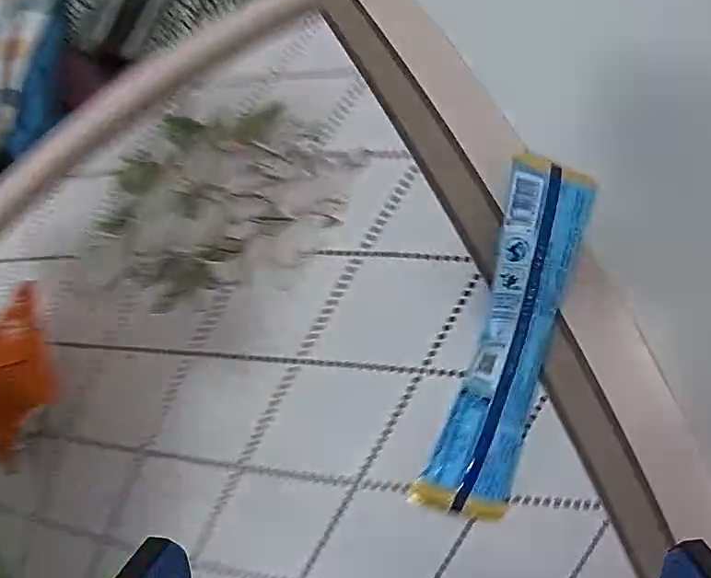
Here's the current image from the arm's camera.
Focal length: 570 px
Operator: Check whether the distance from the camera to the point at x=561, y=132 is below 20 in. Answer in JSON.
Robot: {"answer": true}
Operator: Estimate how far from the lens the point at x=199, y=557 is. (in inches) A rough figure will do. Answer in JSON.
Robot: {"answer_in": 11}
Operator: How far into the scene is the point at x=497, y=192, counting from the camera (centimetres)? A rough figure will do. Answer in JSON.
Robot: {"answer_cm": 28}
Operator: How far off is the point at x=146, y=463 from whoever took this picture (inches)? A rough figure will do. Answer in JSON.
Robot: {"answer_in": 12}
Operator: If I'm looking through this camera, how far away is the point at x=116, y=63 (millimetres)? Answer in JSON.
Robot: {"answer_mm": 918}
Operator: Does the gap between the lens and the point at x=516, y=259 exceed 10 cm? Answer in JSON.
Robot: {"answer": true}
